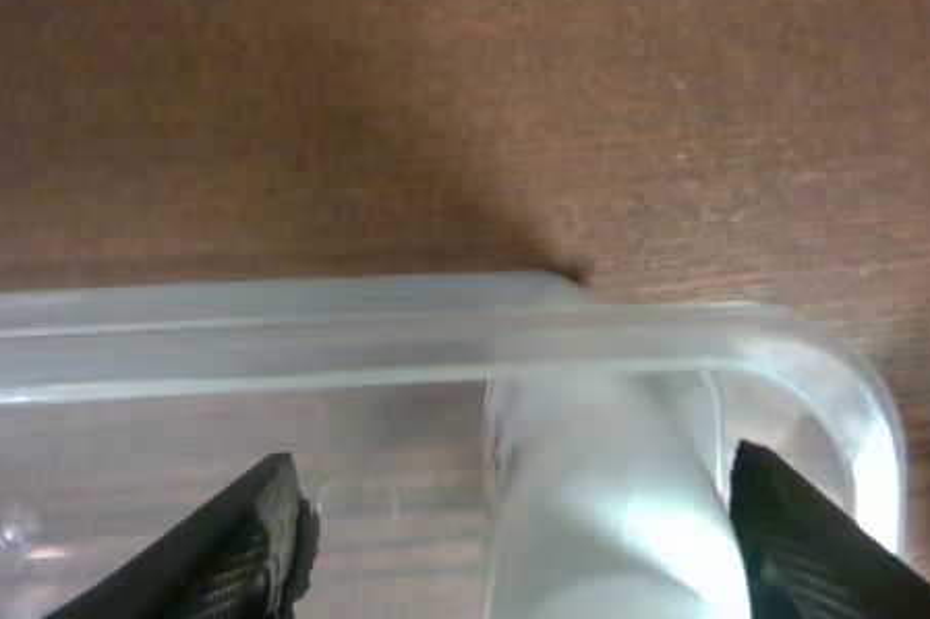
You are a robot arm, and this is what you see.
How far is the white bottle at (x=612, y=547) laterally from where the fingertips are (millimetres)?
Right 15 millimeters
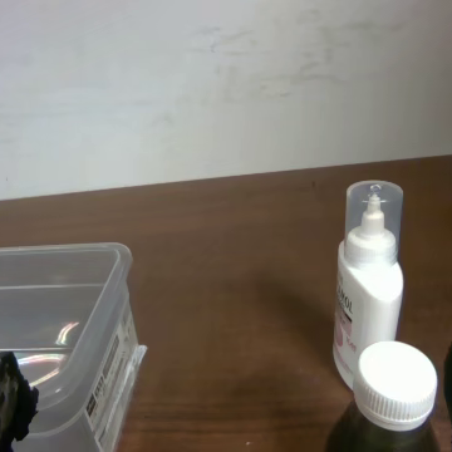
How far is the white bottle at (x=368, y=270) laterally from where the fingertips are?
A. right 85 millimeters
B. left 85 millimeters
A.
